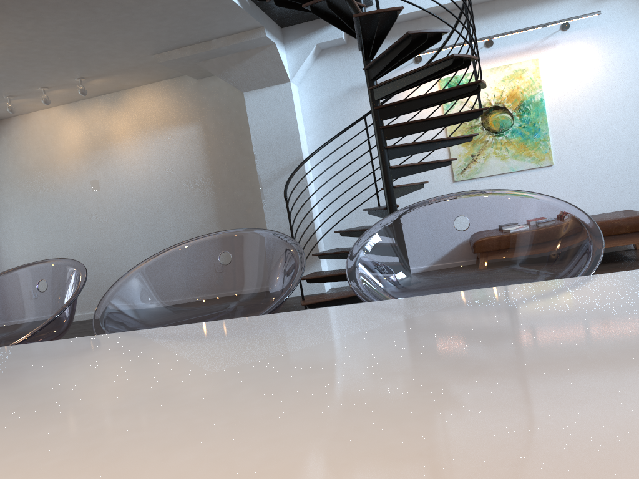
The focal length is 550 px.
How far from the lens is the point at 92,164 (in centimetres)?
758

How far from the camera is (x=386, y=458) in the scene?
382 millimetres

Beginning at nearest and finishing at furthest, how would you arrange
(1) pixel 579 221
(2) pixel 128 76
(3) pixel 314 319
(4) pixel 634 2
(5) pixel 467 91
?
1. (3) pixel 314 319
2. (1) pixel 579 221
3. (5) pixel 467 91
4. (4) pixel 634 2
5. (2) pixel 128 76

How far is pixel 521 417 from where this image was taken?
1.35 feet

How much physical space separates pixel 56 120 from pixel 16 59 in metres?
2.18

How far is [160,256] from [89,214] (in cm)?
672

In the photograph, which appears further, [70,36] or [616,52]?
[616,52]

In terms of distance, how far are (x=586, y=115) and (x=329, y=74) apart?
2.96 metres

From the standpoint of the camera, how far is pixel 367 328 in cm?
78

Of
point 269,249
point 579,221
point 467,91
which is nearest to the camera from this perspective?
point 579,221

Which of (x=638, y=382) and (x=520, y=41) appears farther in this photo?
(x=520, y=41)

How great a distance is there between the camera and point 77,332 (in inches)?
270

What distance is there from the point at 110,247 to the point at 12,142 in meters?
2.09

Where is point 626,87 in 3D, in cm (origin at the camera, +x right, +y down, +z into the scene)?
(332, -165, 599)

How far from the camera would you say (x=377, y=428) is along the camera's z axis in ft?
1.43

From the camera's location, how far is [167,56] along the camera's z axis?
20.0ft

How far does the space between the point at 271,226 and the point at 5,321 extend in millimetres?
5096

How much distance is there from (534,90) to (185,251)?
567cm

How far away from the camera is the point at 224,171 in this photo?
7.14 metres

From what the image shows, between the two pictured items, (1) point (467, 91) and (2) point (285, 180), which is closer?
(1) point (467, 91)

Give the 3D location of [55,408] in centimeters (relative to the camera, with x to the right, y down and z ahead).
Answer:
(-30, 20, 64)

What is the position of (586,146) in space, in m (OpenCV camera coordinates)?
(2.97, -1.03, 6.14)

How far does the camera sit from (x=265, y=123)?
21.8ft
